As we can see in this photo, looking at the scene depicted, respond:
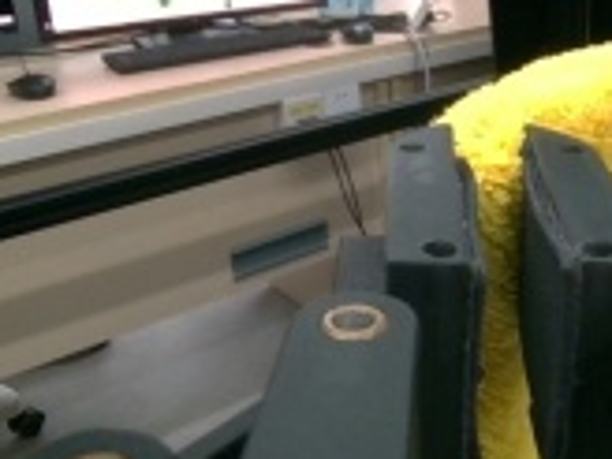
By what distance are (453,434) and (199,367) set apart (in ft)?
6.240

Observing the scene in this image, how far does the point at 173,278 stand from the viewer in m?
1.501

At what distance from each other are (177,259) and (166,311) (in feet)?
0.322

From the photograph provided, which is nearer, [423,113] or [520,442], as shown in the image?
[520,442]

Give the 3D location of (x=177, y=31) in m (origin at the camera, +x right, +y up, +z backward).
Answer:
(-0.267, 0.420, -1.724)

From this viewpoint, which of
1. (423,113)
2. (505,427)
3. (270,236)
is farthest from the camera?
(270,236)

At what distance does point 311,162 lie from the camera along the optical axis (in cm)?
158.3

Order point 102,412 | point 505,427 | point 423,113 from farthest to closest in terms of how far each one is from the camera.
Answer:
point 102,412 > point 423,113 > point 505,427

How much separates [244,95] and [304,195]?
266 mm

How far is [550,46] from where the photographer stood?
1391 mm

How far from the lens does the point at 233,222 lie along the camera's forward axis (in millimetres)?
1529

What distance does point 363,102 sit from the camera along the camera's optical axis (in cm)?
155.7

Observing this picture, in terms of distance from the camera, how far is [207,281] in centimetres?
153.9

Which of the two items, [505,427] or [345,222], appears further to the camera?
[345,222]

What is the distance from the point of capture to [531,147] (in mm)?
98

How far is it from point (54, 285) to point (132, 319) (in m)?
0.156

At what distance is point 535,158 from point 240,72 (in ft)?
4.621

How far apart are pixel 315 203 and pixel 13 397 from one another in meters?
0.733

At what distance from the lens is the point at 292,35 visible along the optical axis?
1662 millimetres

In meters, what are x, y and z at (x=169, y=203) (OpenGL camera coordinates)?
(-0.231, 0.049, -1.453)

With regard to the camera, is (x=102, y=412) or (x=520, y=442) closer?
(x=520, y=442)

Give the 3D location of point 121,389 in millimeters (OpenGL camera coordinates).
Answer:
(-400, -350, -1899)

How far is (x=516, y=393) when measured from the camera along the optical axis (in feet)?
0.341
